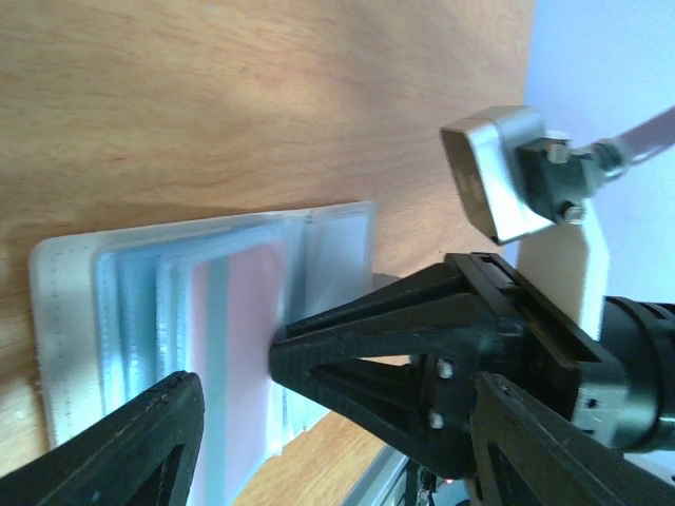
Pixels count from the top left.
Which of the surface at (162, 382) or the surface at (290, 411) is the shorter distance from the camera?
The surface at (162, 382)

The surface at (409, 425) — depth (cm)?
15.2 centimetres

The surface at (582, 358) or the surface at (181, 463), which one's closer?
The surface at (181, 463)

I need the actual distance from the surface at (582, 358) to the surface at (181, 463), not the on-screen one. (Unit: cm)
10.9 centimetres

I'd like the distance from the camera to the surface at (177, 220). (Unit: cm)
12.1 centimetres

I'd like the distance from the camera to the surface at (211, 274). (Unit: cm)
12.4 centimetres

